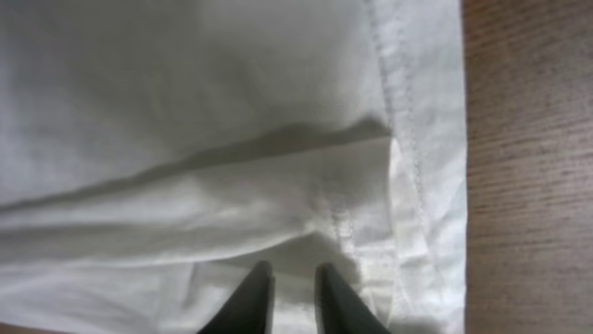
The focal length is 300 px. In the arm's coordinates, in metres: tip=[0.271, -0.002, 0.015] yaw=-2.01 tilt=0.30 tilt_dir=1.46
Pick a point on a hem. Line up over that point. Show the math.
Hem: pixel (343, 213)
Where the gripper would land: (313, 223)
Offset right in the image ≈ 0.011 m
Offset up in the image ≈ 0.007 m
Image right, in the arm's axes = (cos(yaw), sin(yaw)) = (cos(-2.01), sin(-2.01)) = (-0.425, -0.905)
Image up, in the arm's axes = (-sin(yaw), cos(yaw)) = (0.905, -0.425)
Move = offset right · image right + offset up · image up = 0.011 · (-0.425, -0.905) + 0.007 · (0.905, -0.425) = (0.002, -0.013) m
Target = tip + move = (0.271, -0.002) + (0.002, -0.013) = (0.273, -0.015) m
Distance to move = √(0.002² + (-0.013)²) = 0.013 m
Lined up to begin with (within 0.02 m)? 0.013 < 0.02, so yes
